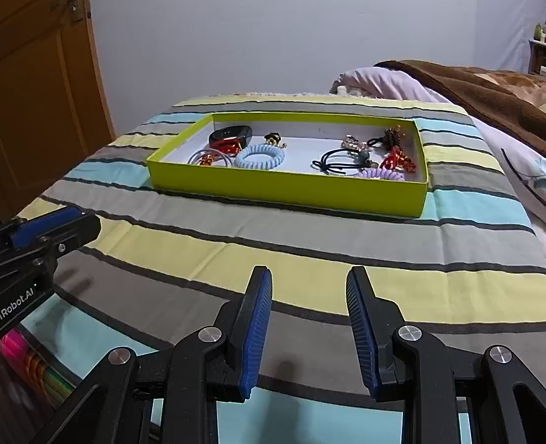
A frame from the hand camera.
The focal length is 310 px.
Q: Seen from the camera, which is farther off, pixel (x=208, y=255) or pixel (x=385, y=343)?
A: pixel (x=208, y=255)
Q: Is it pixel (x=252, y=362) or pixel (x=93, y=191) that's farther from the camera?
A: pixel (x=93, y=191)
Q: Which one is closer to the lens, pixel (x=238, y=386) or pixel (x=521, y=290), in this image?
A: pixel (x=238, y=386)
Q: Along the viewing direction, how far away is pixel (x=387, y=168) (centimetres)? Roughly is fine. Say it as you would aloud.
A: twenty-nine centimetres
